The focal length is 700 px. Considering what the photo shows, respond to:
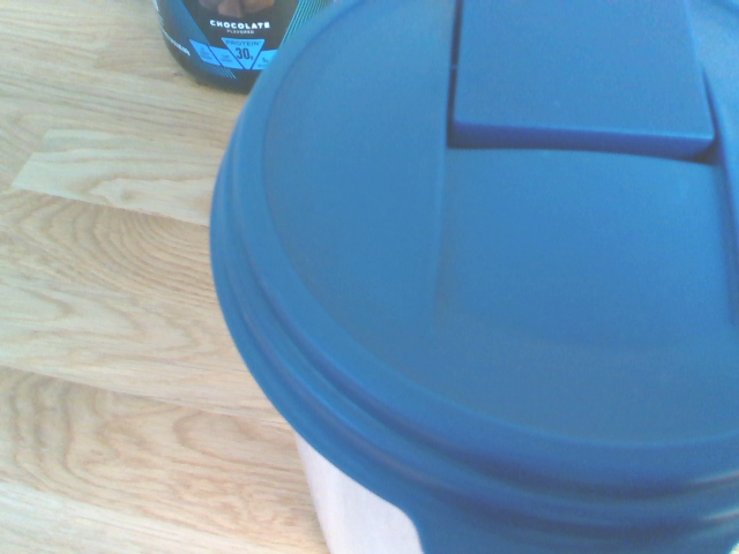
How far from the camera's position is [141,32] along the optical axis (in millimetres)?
466

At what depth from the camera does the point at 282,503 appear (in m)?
0.303

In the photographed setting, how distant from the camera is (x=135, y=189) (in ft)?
1.298

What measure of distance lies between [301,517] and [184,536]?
49mm

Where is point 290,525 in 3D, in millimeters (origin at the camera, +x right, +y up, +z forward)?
(-34, -108, 299)

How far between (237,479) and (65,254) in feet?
0.513

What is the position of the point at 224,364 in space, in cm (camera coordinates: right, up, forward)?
(-7.1, -4.5, 33.8)

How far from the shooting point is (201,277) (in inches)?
14.36

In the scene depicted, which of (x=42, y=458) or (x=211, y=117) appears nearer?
(x=42, y=458)

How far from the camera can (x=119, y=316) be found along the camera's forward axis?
0.352m

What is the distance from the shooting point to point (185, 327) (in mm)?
349

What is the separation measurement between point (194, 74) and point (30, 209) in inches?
4.95

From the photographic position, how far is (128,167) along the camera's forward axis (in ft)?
1.327

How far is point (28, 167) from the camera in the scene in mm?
403

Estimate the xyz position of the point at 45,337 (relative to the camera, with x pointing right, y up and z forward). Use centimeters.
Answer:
(-15.9, -3.3, 34.5)

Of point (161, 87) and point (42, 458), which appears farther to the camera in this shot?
point (161, 87)

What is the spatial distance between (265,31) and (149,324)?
0.180 m

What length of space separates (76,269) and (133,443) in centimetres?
10.4

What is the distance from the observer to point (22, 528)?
0.972 ft

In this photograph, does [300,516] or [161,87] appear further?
[161,87]

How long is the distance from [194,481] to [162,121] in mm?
222
